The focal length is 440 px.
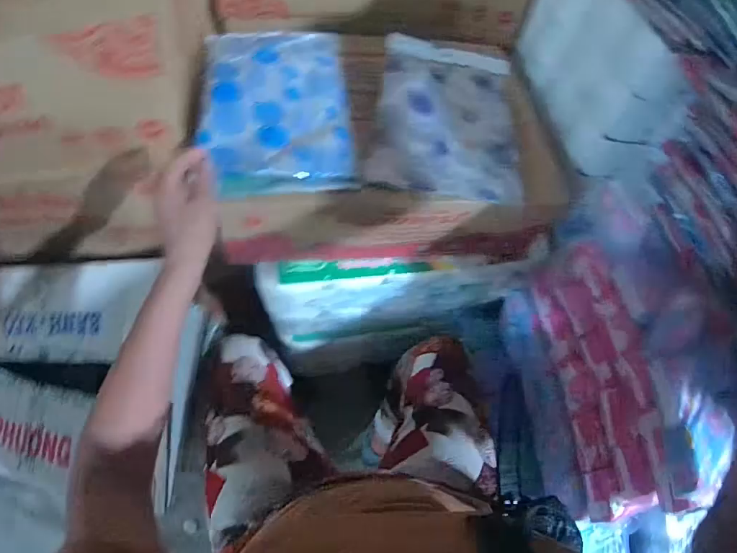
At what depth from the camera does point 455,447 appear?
56.8 centimetres

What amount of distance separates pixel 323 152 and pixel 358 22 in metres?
0.324

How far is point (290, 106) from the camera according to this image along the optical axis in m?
0.552

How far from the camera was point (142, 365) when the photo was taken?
1.123 ft

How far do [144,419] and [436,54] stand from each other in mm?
690

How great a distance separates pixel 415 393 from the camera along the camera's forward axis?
2.201 ft

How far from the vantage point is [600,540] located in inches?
23.78

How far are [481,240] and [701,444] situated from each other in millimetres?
438

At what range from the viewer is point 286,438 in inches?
21.70

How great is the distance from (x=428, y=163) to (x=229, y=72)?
0.305 meters

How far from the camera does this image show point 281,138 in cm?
53.3

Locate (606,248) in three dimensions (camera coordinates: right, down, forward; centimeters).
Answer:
(32.6, -3.2, 54.2)

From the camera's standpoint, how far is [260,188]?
1.669 ft

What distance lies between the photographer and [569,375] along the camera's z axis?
0.601 m

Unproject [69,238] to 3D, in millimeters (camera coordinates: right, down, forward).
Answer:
(-494, -52, 611)

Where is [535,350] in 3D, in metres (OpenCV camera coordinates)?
(0.267, 0.122, 0.670)

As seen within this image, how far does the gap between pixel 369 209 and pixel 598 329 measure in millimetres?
357
